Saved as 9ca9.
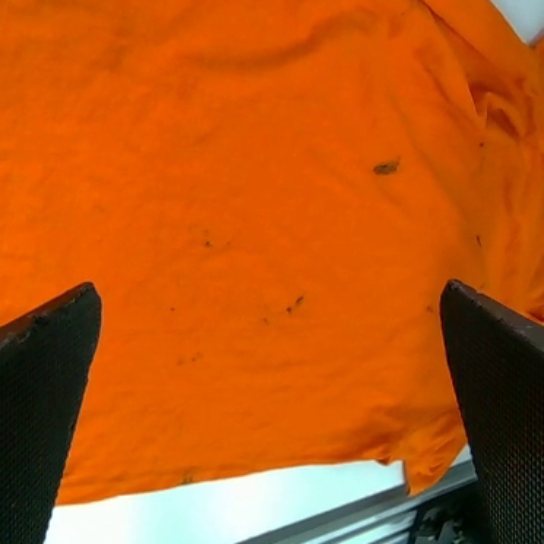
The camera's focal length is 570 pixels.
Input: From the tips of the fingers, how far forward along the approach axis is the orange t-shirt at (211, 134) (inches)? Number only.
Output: 5.9
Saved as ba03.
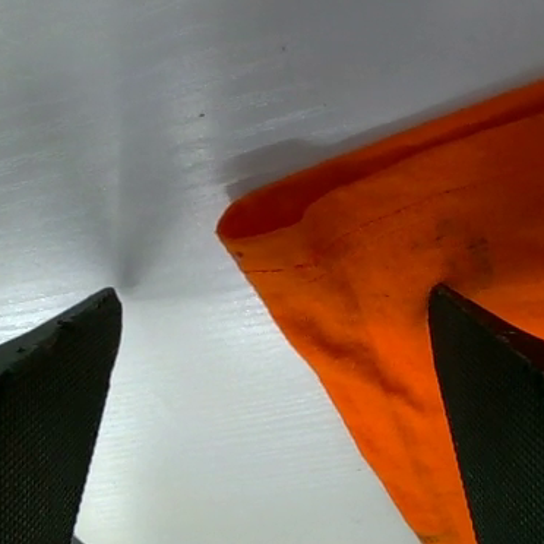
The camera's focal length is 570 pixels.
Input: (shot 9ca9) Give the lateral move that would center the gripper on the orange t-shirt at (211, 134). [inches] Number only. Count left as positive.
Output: +1.2
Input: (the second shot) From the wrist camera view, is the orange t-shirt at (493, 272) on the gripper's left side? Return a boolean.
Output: false
